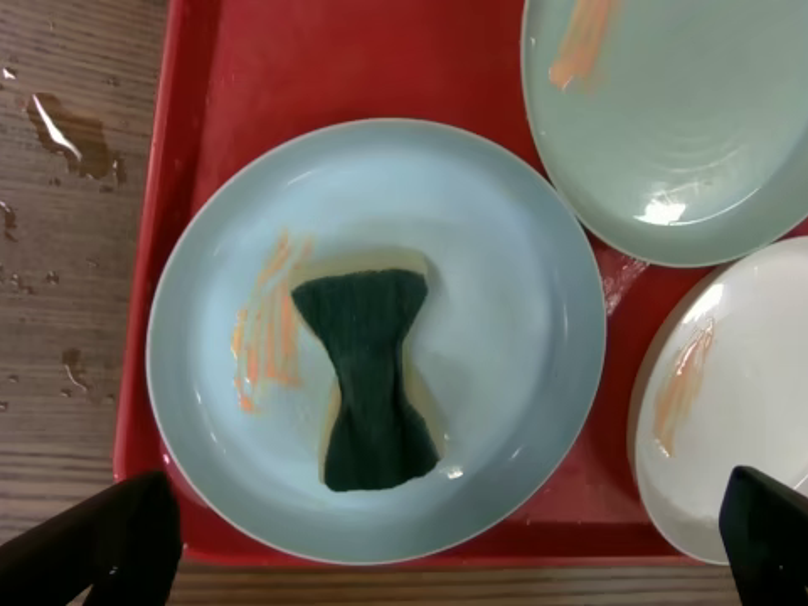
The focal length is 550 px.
The lateral correction needed for the red tray at pixel (283, 68) is to the left.
The lateral correction needed for the sponge at pixel (357, 295) is to the left.
The forward distance from the fingertips along the tool axis to the sponge at pixel (357, 295) is 11 cm.
In the wrist camera frame, the gripper points at the red tray at pixel (283, 68) by going up.
